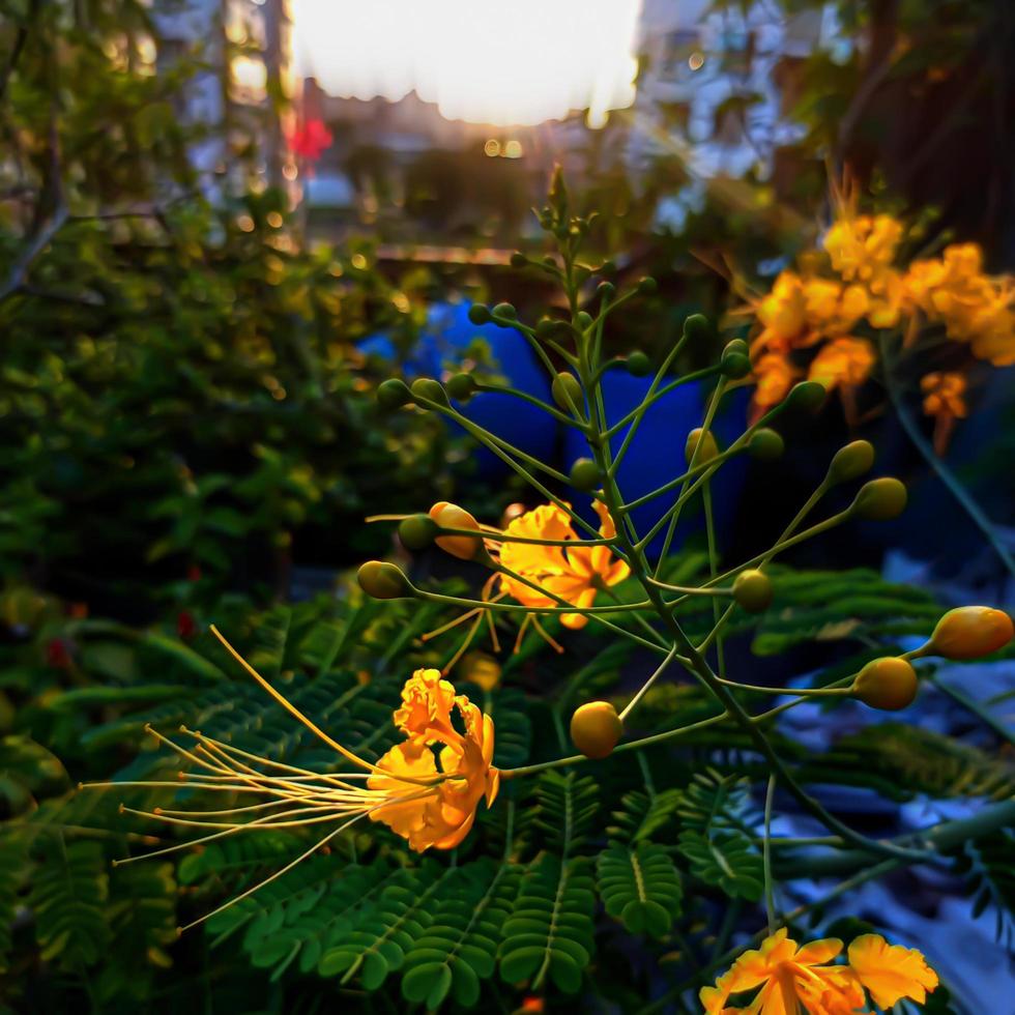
true length of the long stamen at (x=309, y=722) ... 6.1 cm
width across the orange flower bud at (x=887, y=684) ... 1.1 cm
the orange flower bud at (x=887, y=684) distance from viewpoint ... 29.1 cm
